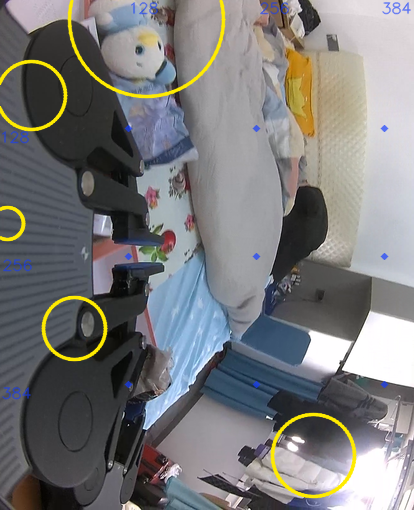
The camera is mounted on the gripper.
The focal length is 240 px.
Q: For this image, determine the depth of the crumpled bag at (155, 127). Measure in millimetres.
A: 419 mm
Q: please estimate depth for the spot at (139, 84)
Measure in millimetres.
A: 358 mm
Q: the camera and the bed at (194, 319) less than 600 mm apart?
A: no
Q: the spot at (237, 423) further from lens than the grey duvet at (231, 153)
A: yes
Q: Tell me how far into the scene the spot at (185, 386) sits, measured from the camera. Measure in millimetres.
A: 898 mm
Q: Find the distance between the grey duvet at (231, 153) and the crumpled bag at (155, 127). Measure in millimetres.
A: 302 mm
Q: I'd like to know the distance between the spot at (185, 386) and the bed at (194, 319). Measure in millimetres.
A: 337 mm
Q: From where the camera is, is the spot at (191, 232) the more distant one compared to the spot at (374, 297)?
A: no
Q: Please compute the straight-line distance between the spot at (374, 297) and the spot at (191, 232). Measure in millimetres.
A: 1591 mm
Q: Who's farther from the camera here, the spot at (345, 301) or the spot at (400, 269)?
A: the spot at (345, 301)
